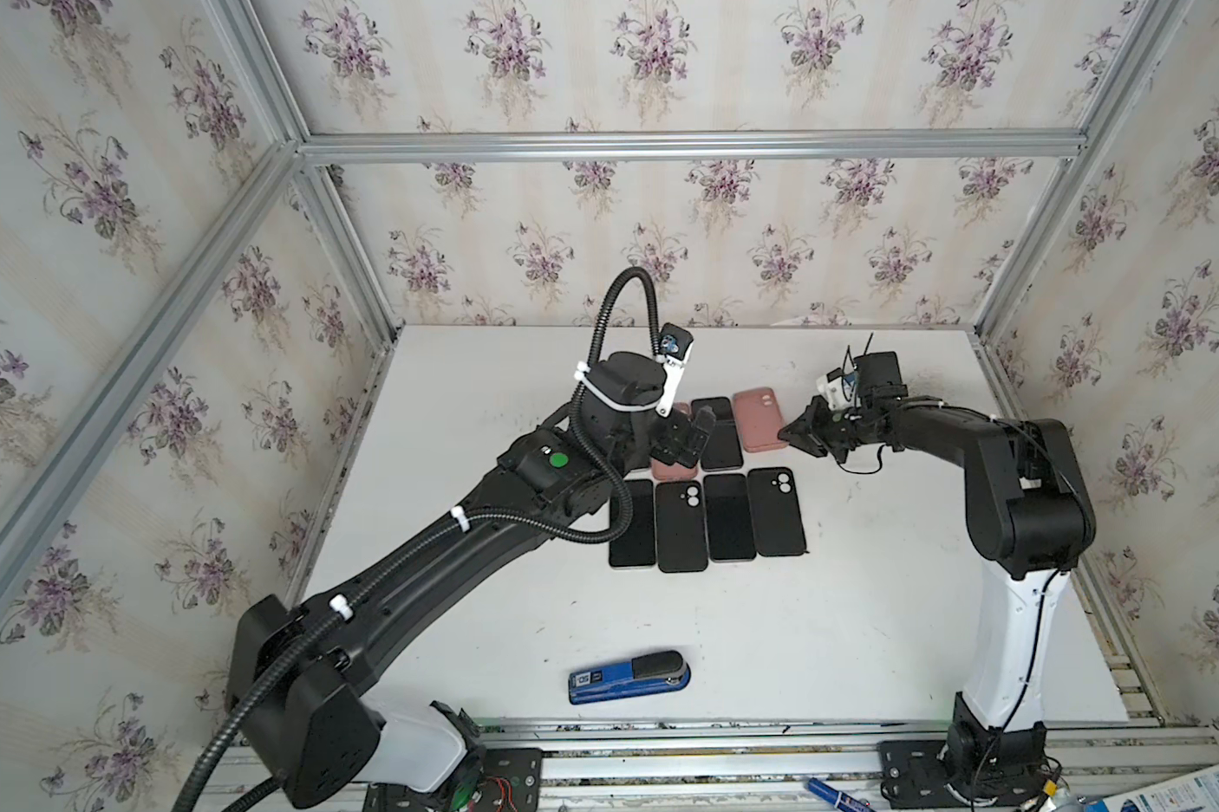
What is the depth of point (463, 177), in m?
1.075
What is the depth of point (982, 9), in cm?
88.0
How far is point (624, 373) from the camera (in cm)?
55.5
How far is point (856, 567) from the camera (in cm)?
94.7
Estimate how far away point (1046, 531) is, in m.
0.577
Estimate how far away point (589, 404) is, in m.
0.561
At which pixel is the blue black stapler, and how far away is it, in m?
(648, 671), 0.783 m
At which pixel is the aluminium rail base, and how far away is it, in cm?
(622, 762), 76.2 cm
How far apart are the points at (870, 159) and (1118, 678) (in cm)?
84.0
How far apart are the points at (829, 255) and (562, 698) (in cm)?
86.5
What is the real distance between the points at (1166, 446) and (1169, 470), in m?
0.033
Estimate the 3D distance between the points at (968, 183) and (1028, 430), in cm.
61.9
